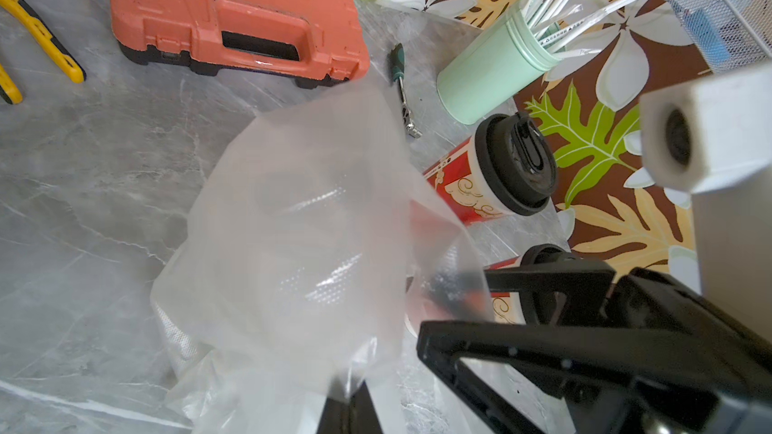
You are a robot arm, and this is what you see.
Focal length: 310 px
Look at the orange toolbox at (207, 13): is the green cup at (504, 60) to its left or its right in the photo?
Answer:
right
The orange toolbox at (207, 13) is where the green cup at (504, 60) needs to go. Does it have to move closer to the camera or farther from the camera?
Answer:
closer
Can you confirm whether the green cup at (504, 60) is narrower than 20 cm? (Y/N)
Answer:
Y.
